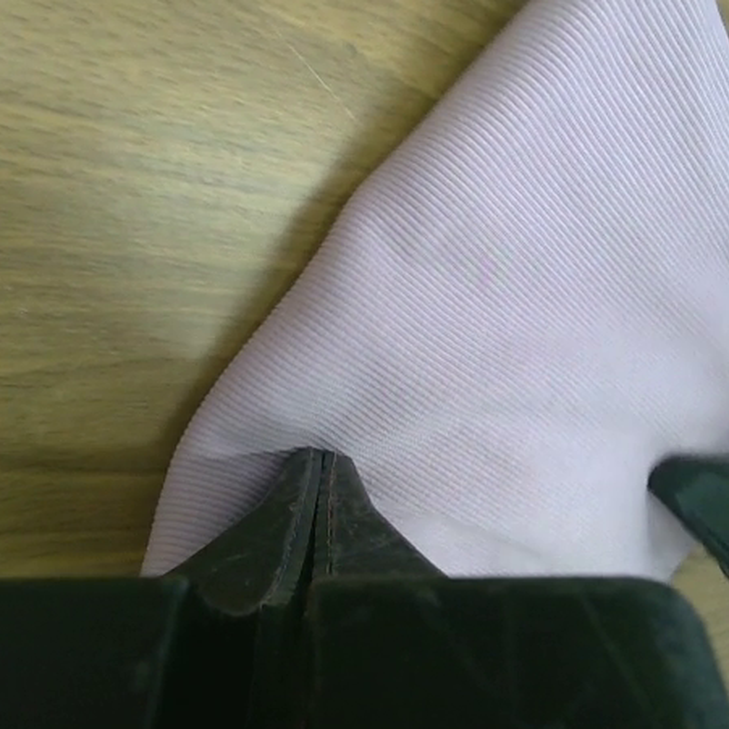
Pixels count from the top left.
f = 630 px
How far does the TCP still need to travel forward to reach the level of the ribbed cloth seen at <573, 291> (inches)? around 1.7 inches
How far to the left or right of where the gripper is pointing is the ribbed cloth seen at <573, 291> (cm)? 6.4 centimeters right
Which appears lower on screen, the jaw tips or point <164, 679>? point <164, 679>
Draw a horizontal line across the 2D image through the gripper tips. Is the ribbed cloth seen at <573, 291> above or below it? above
